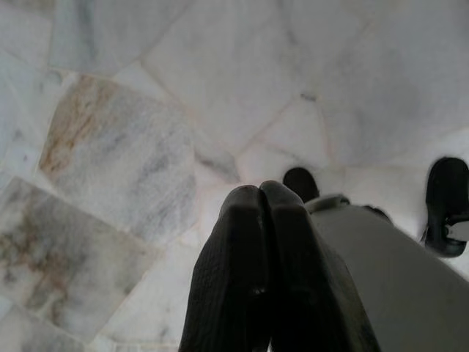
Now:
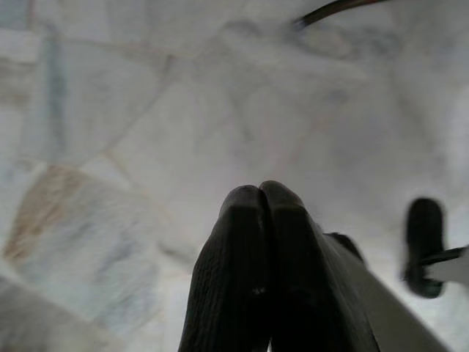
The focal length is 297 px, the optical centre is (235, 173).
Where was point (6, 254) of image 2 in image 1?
[42, 167]
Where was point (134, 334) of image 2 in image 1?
[171, 244]
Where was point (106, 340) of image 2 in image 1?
[143, 249]
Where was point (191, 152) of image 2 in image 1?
[232, 57]
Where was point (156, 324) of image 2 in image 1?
[193, 234]
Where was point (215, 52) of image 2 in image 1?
out of view
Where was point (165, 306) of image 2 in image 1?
[202, 216]
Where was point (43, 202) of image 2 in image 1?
[76, 114]
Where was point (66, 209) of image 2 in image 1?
[100, 120]
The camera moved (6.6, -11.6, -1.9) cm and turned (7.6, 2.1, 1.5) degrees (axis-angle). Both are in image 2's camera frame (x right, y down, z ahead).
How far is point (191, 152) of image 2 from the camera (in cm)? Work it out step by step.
Same point in image 1: (232, 57)
Lens distortion: small
Corrected for the turn = (232, 57) rotated by (-7.6, -2.1, -1.5) degrees = (219, 101)
Disparity in y = 101 − 152 = -51 px
Pixels from centre = 101 − 173 = -72 px
Depth = (focal length × move down − pixels from centre × move ahead) / disparity = (297 × (-11.6) − (-72) × (-1.9)) / (-51) = (-3445.2 − 136.8) / (-51) = -3582 / (-51) = 70.2 cm
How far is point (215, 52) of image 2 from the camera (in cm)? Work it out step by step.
Same point in image 1: out of view, so can't triangulate
Estimated depth ≈ 72.5 cm
